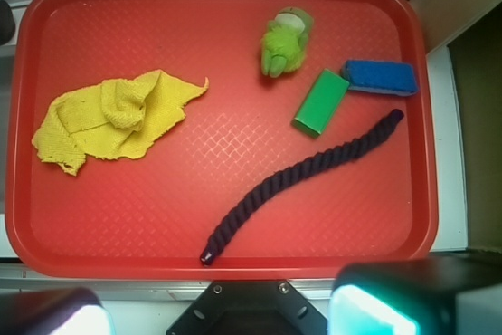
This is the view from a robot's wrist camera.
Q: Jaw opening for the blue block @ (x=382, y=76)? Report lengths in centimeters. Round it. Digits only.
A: 3
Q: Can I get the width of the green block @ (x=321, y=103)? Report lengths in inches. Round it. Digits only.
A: 1
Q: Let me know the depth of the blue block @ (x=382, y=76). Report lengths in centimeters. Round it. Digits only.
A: 28
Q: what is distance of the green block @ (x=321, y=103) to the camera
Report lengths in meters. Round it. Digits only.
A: 0.28
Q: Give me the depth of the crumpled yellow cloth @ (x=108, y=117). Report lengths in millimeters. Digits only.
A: 255
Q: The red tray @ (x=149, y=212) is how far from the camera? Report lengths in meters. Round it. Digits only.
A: 0.28
